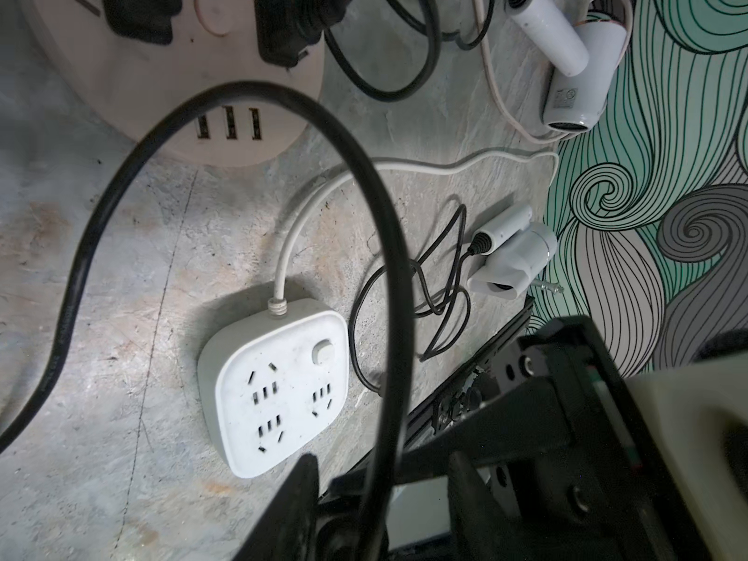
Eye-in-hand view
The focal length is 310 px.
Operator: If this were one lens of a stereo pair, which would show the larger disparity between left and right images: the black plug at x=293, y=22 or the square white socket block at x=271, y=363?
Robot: the black plug
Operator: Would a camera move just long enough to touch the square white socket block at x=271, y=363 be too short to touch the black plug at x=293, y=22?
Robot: no
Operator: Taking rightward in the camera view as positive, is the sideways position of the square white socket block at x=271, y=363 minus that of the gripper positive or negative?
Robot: negative
